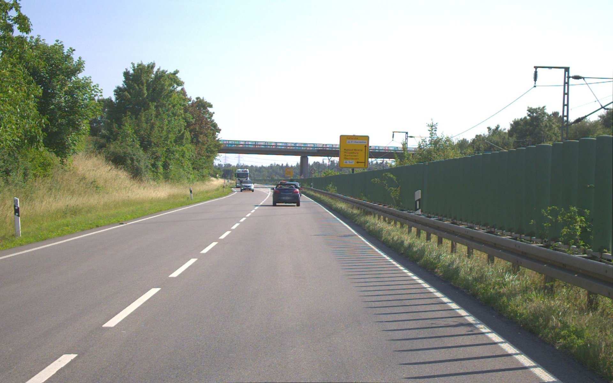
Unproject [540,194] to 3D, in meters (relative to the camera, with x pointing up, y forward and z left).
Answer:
(-0.09, 14.53, -3.13)

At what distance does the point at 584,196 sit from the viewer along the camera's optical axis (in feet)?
40.4

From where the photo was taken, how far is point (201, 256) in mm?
22717

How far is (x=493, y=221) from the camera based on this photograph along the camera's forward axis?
17.8 metres

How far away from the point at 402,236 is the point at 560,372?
2102cm

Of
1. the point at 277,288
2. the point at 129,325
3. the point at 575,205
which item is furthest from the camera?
the point at 277,288

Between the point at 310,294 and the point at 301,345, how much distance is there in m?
4.72

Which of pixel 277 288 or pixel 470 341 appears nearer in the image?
pixel 470 341

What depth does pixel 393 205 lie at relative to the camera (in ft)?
121

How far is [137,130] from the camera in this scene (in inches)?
3142

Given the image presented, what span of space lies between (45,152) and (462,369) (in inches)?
1545

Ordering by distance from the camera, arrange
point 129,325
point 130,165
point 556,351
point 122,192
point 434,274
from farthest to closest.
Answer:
1. point 130,165
2. point 122,192
3. point 434,274
4. point 129,325
5. point 556,351

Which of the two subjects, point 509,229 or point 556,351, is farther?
point 509,229

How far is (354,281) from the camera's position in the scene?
55.4ft

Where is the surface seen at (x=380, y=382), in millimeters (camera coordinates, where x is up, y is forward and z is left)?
(-1479, 8358, -579)

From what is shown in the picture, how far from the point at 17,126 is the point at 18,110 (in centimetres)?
55

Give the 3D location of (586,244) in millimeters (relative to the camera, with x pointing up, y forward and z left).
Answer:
(-611, 11716, -3026)

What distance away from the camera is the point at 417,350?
9.92 metres

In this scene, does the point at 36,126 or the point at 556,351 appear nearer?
the point at 556,351

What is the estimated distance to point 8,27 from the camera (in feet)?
137

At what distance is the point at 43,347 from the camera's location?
10219mm

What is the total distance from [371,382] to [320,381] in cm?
40

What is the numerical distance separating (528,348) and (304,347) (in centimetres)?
205
